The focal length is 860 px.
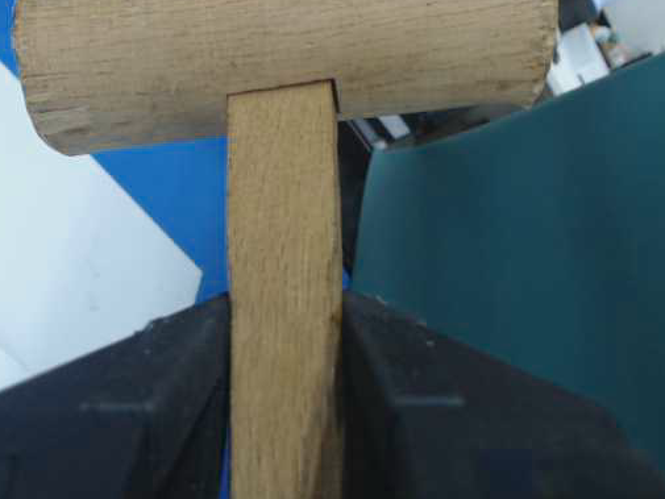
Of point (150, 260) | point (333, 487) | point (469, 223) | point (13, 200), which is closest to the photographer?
point (333, 487)

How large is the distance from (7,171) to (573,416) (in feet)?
1.249

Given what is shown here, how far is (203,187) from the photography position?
0.574m

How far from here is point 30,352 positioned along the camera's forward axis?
0.382 metres

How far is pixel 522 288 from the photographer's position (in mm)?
532

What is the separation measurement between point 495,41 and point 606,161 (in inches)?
17.07

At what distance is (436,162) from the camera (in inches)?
26.28

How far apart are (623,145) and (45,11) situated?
0.471 meters

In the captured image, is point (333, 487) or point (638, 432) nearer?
point (333, 487)

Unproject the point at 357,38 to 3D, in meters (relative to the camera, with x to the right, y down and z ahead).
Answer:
(0.004, -0.037, 0.152)

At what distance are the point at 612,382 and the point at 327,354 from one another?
0.355 meters

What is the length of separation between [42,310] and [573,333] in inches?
11.33

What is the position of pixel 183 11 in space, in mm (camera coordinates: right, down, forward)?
(-27, -43, 153)

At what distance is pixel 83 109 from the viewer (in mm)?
156

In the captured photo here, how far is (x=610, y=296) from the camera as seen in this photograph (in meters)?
0.489

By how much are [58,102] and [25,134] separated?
0.302 m

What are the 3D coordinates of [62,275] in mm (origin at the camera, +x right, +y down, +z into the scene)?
(-134, 13, 418)

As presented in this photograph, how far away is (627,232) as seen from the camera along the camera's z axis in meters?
0.511

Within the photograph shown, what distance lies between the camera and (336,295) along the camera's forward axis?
0.463ft

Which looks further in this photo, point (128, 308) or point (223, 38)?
point (128, 308)

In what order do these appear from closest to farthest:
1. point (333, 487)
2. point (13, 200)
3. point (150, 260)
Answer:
1. point (333, 487)
2. point (13, 200)
3. point (150, 260)

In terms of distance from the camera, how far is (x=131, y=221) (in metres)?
0.484

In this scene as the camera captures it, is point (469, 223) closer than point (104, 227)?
No
